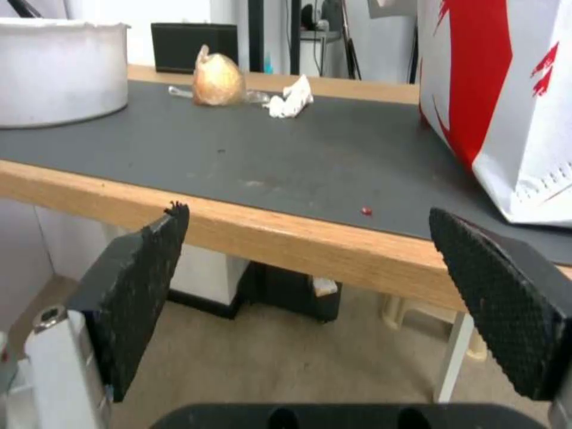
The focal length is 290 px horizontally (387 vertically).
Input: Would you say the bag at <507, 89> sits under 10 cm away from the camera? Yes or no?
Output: No.
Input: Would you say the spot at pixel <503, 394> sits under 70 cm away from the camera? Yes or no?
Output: No.
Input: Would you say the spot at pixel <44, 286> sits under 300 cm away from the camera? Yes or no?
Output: Yes.
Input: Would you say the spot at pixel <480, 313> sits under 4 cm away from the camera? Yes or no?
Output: No.
